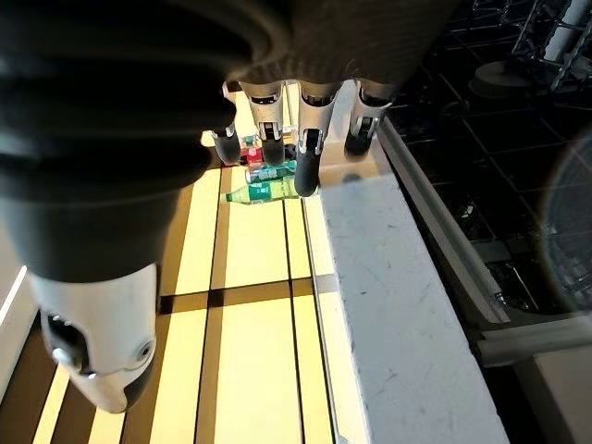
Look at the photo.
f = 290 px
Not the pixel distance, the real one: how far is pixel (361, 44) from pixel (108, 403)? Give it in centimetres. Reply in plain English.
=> The distance from pixel (361, 44) to pixel (108, 403) is 10.4 centimeters.
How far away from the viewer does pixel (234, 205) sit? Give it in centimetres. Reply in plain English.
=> The distance from the camera to pixel (234, 205) is 81.8 centimeters.
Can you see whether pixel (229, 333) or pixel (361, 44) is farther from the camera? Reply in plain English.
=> For pixel (229, 333) versus pixel (361, 44), the deeper object is pixel (229, 333).
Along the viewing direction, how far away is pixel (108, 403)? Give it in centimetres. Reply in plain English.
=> In camera coordinates, pixel (108, 403) has a depth of 7.5 centimeters.
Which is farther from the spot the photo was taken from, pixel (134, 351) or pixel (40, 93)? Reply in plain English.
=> Out of pixel (134, 351) and pixel (40, 93), the one further from the camera is pixel (134, 351).
